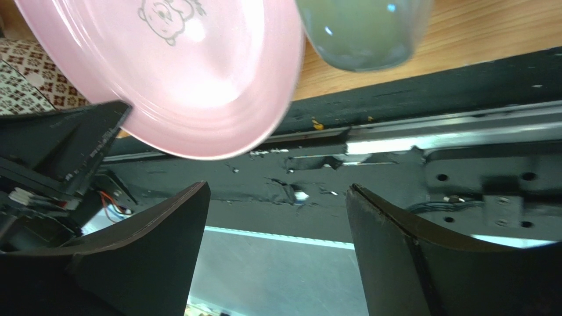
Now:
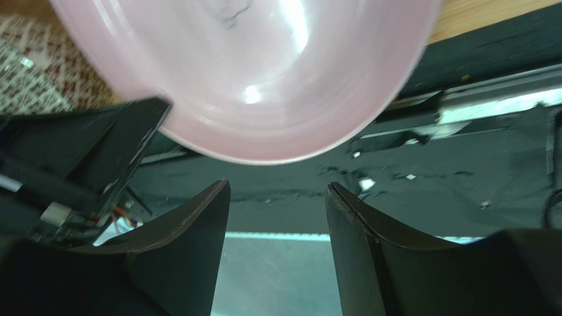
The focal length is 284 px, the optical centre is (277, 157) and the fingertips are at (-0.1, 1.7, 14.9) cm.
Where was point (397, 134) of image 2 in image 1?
[320, 158]
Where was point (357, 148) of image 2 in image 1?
[290, 166]
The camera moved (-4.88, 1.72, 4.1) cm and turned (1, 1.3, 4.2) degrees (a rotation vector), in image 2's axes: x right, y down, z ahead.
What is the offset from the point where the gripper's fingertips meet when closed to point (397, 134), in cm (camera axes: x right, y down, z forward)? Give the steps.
Match in image 1: (320, 158)
Lens distortion: small
Without the rotation = (320, 158) rotated by (-1, -1.3, -4.2) degrees = (314, 160)
Shift in x = 314 - 397 = -83 px
Pixels from centre = 314 - 277 = 37 px
Depth = (focal length × move right - pixels from centre × move ahead) / shift = (284 × (-4.88) - 37 × 4.1) / (-83) = (-1385.92 - 151.7) / (-83) = -1537.62 / (-83) = 18.5 cm
Right of the camera = (x - centre x) × depth / focal length = (397 - 277) × 18.5 / 284 = 7.8 cm
Down from the camera = (y - centre y) × depth / focal length = (134 - 157) × 18.5 / 284 = -1.5 cm
From the fingertips = (right, down, depth) - fingertips = (7.8, -1.5, 18.5) - (-0.1, 1.7, 14.9) = (7.9, -3.2, 3.6) cm
Between the fingers? no
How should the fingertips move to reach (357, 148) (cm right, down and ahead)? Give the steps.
Match in image 1: (290, 166)
Lens distortion: small
Without the rotation = (290, 166) rotated by (-1, -1.3, -4.2) degrees = (284, 170)
Shift in x = 284 - 357 = -73 px
Pixels from centre = 284 - 277 = 7 px
Depth = (focal length × move right - pixels from centre × move ahead) / shift = (284 × (-4.88) - 7 × 4.1) / (-73) = (-1385.92 - 28.7) / (-73) = -1414.62 / (-73) = 19.4 cm
Right of the camera = (x - centre x) × depth / focal length = (357 - 277) × 19.4 / 284 = 5.5 cm
Down from the camera = (y - centre y) × depth / focal length = (148 - 157) × 19.4 / 284 = -0.6 cm
From the fingertips = (right, down, depth) - fingertips = (5.5, -0.6, 19.4) - (-0.1, 1.7, 14.9) = (5.6, -2.3, 4.5) cm
Between the fingers? no
